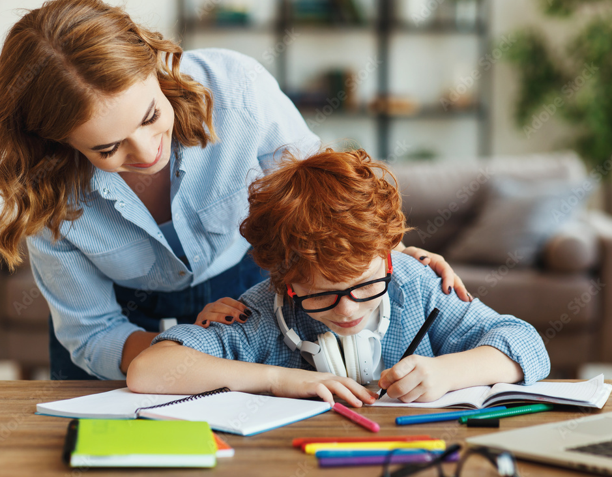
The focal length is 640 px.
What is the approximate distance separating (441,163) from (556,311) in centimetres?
102

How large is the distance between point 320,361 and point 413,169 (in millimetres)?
2483

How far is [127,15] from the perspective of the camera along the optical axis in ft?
3.47

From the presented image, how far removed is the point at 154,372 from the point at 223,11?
3.96 meters

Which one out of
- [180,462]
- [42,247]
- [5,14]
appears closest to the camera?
[180,462]

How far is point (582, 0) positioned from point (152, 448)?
14.4 ft

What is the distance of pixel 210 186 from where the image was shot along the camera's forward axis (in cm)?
126

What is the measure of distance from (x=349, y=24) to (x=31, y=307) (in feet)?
9.60

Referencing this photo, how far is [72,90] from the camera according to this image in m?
0.96

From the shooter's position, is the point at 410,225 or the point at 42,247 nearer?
the point at 42,247

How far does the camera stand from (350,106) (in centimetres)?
470

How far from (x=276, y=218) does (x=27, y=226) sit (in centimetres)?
46

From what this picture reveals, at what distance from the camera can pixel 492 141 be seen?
16.1 feet

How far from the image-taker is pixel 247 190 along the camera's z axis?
4.19ft

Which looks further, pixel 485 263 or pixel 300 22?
pixel 300 22

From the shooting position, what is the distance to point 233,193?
4.15 ft

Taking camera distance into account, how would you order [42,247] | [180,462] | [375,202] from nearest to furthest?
[180,462] → [375,202] → [42,247]

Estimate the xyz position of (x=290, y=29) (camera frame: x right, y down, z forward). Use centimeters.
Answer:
(-11, -151, 459)

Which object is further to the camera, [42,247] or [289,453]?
[42,247]

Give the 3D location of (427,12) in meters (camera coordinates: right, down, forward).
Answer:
(0.89, -1.65, 4.66)

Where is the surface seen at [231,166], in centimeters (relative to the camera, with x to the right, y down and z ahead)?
(-15, -14, 126)

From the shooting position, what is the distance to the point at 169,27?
175 inches

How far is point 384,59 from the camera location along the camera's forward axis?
4646 mm
